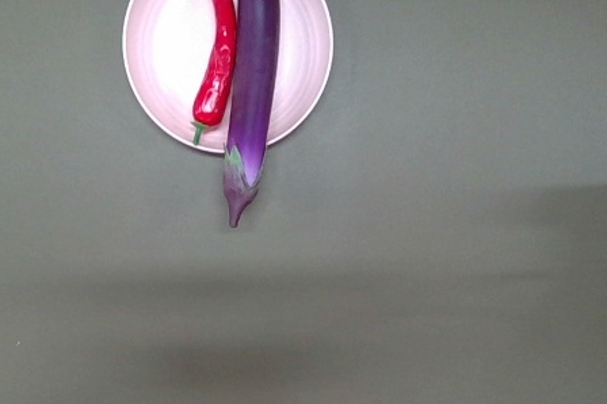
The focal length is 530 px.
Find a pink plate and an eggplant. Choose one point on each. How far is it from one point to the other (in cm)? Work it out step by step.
Pink plate: pixel (164, 42), depth ≈ 50.6 cm
Eggplant: pixel (251, 56), depth ≈ 46.6 cm
Gap in the image plane ≈ 8.9 cm
Depth gap = 50.6 - 46.6 = 4.0 cm
Distance = √(gap in the image plane² + depth gap²) = √(8.9² + 4.0²) = 9.8 cm
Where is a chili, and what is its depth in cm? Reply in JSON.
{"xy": [216, 49], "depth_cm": 48.8}
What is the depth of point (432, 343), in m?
0.553
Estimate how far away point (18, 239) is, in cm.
54.0
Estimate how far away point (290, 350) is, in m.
0.555
